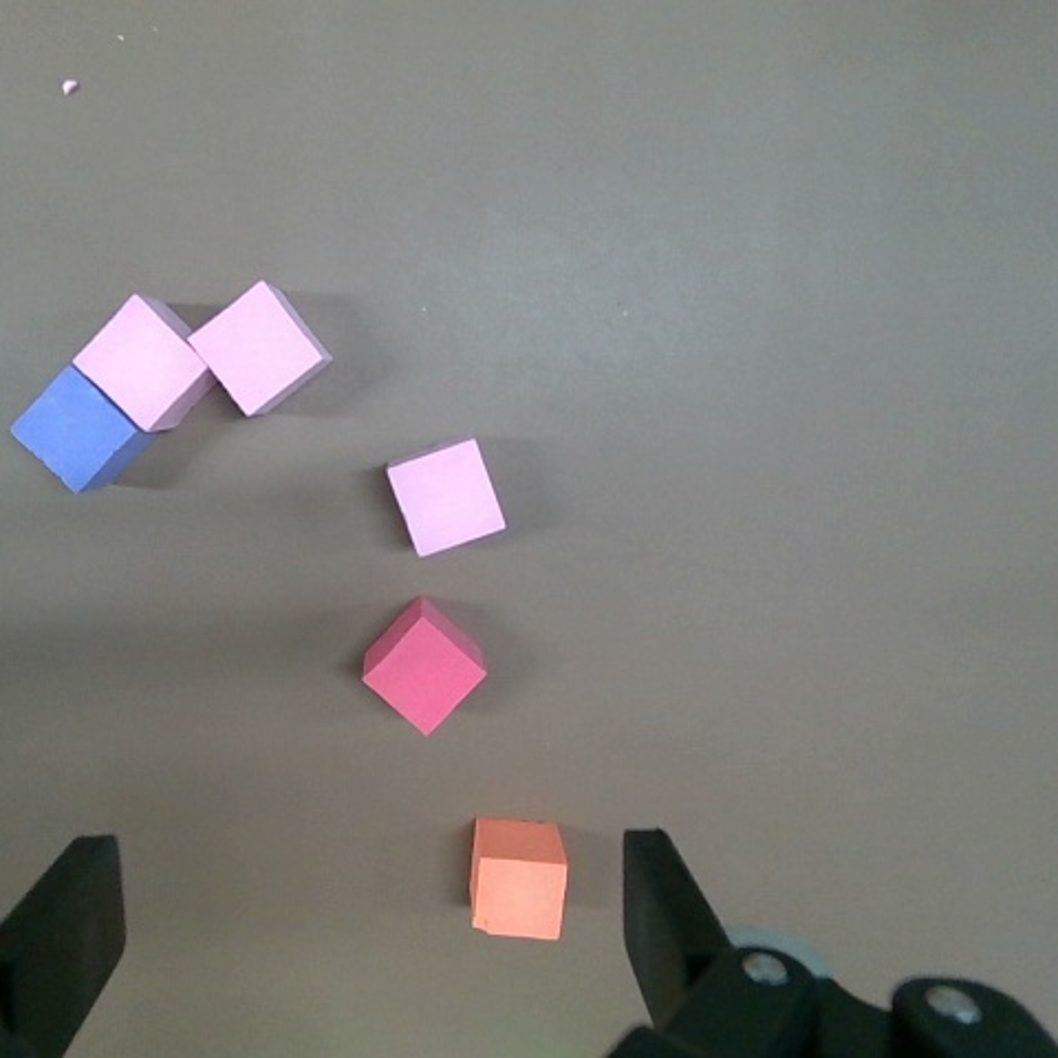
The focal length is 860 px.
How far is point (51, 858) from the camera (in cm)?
64.7
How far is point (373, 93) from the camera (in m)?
0.551
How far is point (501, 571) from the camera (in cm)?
60.8
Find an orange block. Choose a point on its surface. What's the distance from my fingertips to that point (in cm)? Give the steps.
Where the fingertips would meet: at (374, 843), depth ≈ 16.4 cm
Orange block: at (519, 878), depth ≈ 59.0 cm
Ahead = object depth - fingertip depth = 59.0 - 16.4 = 42.6 cm
Right of the fingertips ≈ 7.2 cm
Down from the fingertips ≈ 18.0 cm
Total distance = sqrt(ahead^2 + right^2 + down^2) = sqrt(42.6^2 + 7.2^2 + 18.0^2) = 46.8 cm
